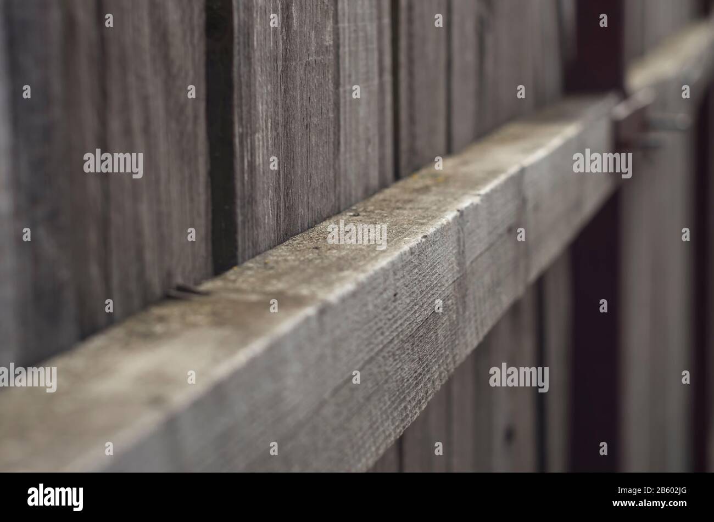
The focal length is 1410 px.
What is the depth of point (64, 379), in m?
0.608
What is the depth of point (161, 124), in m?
0.657
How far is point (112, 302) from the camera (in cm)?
64.0
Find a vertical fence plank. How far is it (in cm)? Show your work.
Pixel: (657, 299)
Edge pixels: (654, 470), (671, 85)
Size in pixels = sqrt((671 - 654)^2 + (470 - 85)^2) = 385 px
Actual size ≈ 45.0 cm
Distance = focal length * actual size / size in pixels = 1410 * 45.0 / 385 = 164.8 cm
